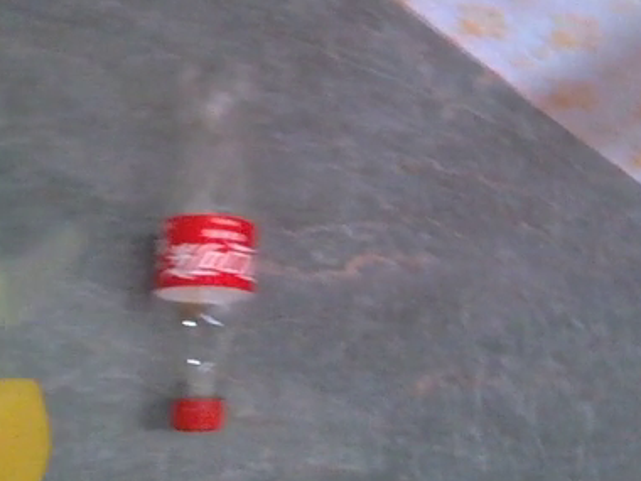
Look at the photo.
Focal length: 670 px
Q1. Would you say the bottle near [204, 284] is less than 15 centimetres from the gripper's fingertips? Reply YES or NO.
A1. NO

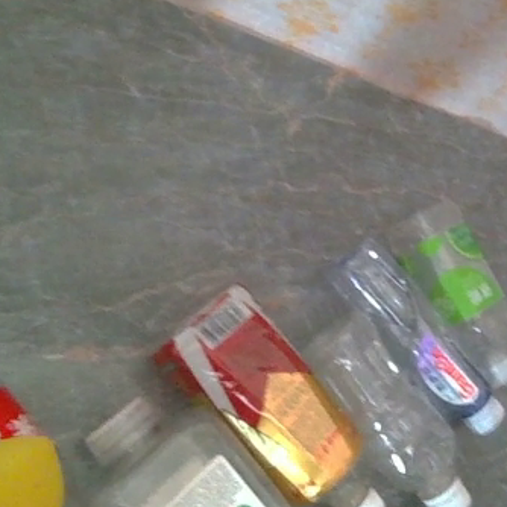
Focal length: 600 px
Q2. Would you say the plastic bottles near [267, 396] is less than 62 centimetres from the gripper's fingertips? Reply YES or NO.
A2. YES

